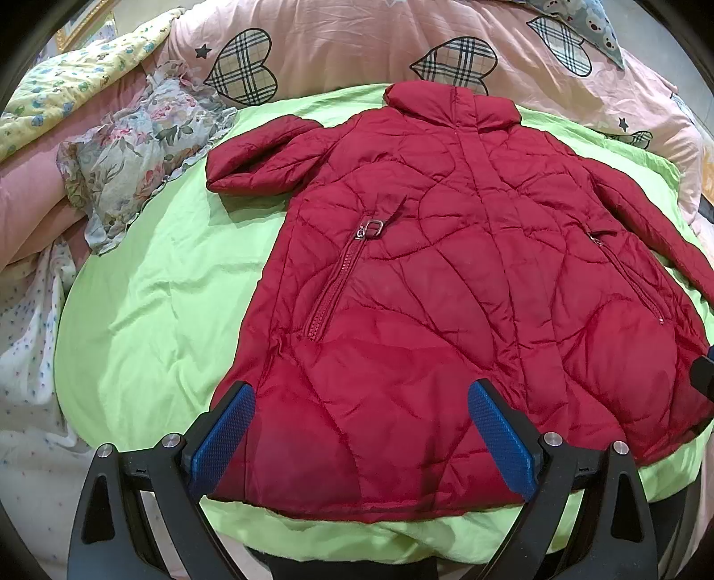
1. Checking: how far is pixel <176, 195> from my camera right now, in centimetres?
40.1 centimetres.
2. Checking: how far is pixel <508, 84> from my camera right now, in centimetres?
40.5 centimetres.
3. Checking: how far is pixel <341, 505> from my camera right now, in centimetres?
14.2 centimetres.
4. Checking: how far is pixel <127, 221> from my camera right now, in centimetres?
40.6 centimetres.
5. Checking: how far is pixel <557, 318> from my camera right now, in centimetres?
19.8 centimetres.
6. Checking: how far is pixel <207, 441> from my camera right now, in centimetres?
6.4 centimetres.
